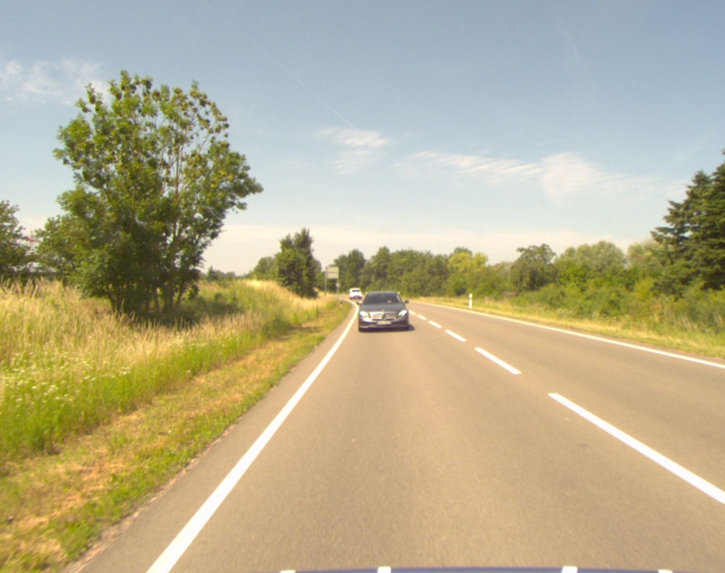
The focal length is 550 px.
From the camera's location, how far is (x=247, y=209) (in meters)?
21.8

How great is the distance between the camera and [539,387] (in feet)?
28.6

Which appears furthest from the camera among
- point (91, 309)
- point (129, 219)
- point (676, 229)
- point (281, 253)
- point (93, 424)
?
point (676, 229)

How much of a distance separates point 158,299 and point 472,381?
473 inches

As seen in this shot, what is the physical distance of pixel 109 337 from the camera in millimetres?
12742

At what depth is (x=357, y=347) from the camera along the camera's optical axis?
1548cm

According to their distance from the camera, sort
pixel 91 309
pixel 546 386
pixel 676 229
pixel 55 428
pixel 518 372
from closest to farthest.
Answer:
1. pixel 55 428
2. pixel 546 386
3. pixel 518 372
4. pixel 91 309
5. pixel 676 229

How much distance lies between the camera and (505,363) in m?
11.5

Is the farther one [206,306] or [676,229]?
[676,229]

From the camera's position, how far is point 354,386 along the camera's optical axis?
9.52 metres

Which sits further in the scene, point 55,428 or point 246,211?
point 246,211

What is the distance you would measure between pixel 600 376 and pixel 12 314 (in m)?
11.4

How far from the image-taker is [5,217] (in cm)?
3311

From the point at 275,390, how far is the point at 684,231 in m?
65.6

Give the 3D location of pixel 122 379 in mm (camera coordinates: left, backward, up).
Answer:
(3624, -8453, -1413)

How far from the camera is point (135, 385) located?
29.0 feet

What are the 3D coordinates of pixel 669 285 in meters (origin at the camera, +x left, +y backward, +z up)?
(-36.58, -63.81, 0.06)

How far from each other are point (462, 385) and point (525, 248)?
198ft

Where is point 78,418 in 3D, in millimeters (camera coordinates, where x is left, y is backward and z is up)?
(3539, -6995, -1652)

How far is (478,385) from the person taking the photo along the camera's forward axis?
9130 mm

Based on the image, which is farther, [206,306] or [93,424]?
[206,306]

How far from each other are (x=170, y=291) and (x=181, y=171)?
4.07 m

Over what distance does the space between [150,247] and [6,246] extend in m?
22.8
